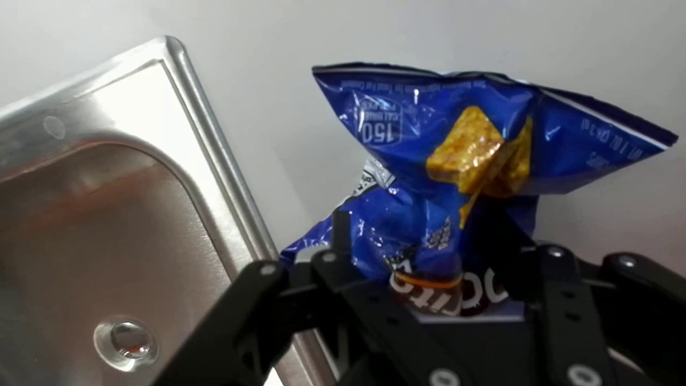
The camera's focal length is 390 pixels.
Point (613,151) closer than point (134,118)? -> Yes
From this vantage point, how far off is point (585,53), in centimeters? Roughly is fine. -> 20 centimetres
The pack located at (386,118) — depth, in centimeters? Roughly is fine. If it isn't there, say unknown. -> 14 centimetres
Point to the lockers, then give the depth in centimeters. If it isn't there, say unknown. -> unknown
